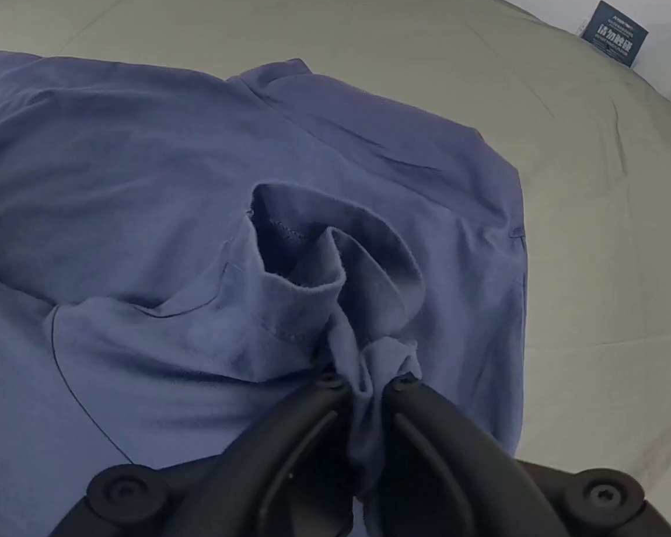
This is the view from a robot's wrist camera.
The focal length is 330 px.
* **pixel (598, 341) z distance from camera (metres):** 0.172
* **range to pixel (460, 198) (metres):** 0.179
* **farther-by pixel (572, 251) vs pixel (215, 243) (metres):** 0.034
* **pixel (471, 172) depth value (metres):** 0.176
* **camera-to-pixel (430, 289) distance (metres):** 0.164
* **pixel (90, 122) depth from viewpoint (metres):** 0.187
